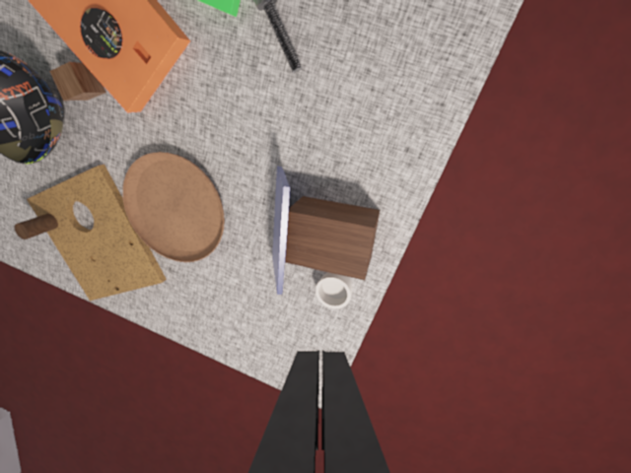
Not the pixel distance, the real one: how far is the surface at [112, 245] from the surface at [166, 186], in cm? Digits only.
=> 14.4
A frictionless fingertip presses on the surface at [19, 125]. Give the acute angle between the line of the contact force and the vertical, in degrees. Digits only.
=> 45
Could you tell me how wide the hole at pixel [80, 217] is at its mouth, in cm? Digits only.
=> 4.9
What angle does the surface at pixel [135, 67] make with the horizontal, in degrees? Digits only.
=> 0
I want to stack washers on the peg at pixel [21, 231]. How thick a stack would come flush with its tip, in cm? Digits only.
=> 4.5
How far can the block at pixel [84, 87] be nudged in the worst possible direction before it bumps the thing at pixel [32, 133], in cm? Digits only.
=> 1.1
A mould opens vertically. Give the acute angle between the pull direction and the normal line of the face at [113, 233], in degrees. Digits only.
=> 0
